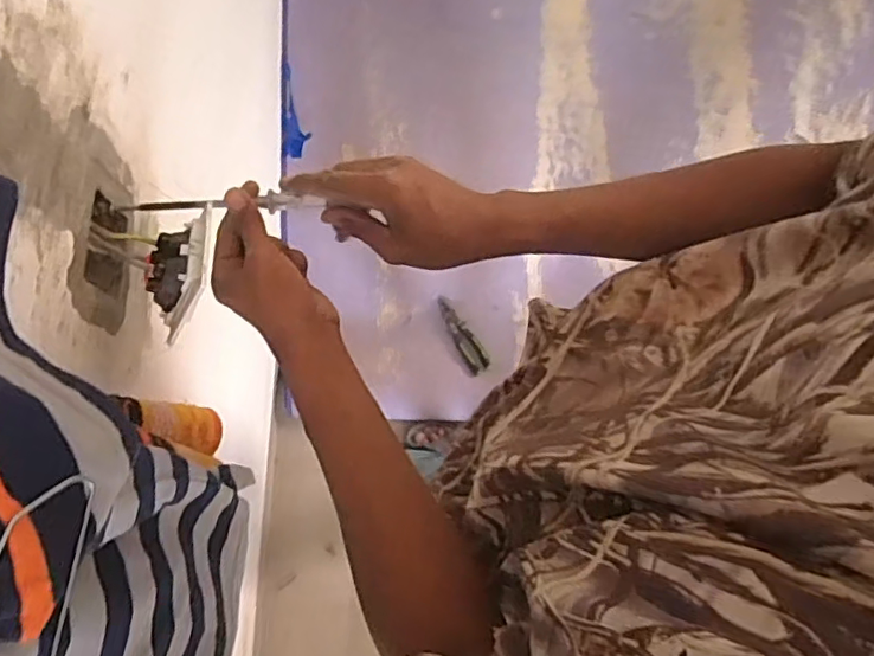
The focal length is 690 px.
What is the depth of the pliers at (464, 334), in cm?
152.3
